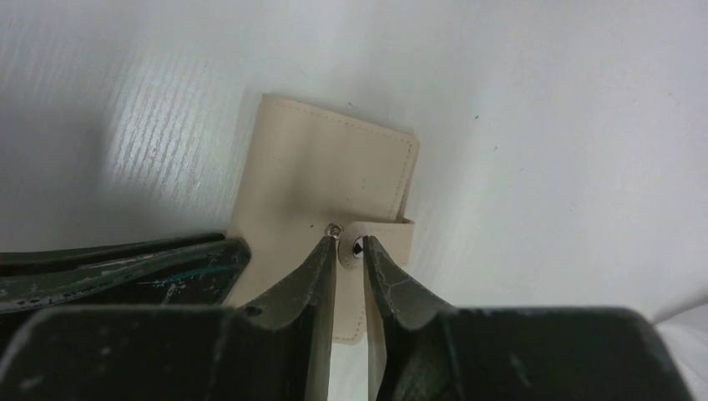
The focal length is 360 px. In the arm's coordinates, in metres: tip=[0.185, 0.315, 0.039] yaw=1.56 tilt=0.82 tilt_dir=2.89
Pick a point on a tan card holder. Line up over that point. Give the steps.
Tan card holder: at (328, 171)
Where the gripper would land: (340, 235)
Gap right in the image ≈ -0.004 m
Gap up in the image ≈ 0.029 m
Image right, in the arm's axes = (cos(yaw), sin(yaw)) = (cos(1.56), sin(1.56)) = (0.011, 1.000)
Image up, in the arm's axes = (-sin(yaw), cos(yaw)) = (-1.000, 0.011)
Move = gap right × image right + gap up × image up = -0.004 × (0.011, 1.000) + 0.029 × (-1.000, 0.011) = (-0.029, -0.004) m
Target = tip + move = (0.185, 0.315) + (-0.029, -0.004) = (0.156, 0.311) m
Distance to move = √((-0.029)² + (-0.004)²) = 0.029 m
Lined up before moving (within 0.02 m)? 0.029 ≥ 0.02, so no
